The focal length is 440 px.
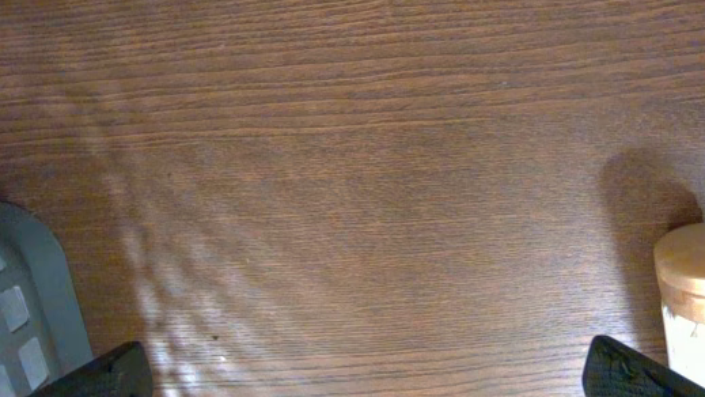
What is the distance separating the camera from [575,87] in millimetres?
209

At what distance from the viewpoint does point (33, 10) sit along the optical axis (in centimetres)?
23.7

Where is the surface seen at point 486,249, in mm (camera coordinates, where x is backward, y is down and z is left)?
(-239, 28, -74)

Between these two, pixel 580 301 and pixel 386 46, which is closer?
pixel 386 46

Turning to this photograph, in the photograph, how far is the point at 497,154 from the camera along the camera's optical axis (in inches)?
8.80

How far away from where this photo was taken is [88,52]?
0.239 meters

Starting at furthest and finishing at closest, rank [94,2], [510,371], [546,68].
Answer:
1. [510,371]
2. [94,2]
3. [546,68]

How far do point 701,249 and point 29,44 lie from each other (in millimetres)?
357

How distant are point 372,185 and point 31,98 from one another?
195 mm

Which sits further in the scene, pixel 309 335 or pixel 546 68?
pixel 309 335

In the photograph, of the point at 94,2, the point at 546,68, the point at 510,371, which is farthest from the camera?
the point at 510,371

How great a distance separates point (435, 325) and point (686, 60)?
0.185 metres

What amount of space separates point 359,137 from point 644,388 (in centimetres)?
17.7

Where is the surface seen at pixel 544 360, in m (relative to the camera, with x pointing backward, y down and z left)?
(-0.254, 0.096, -0.114)

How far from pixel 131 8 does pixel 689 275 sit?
11.70 inches

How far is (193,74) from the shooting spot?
0.769ft

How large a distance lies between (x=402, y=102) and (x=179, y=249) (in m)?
0.156

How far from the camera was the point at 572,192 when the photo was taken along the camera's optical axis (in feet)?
0.733

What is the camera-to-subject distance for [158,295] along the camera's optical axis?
27.8cm

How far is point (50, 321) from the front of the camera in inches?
10.29

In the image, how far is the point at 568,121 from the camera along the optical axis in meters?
0.214

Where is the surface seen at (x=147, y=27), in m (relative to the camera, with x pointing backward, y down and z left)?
(-0.231, -0.087, 0.105)

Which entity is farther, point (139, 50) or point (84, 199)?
point (84, 199)
